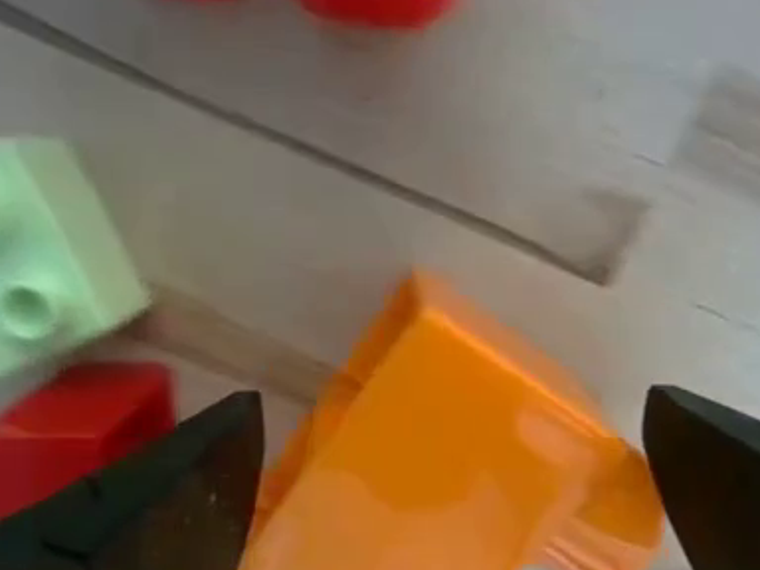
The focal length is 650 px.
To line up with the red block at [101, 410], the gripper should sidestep left.
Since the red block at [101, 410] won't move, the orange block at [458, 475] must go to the left in the image to meet it.
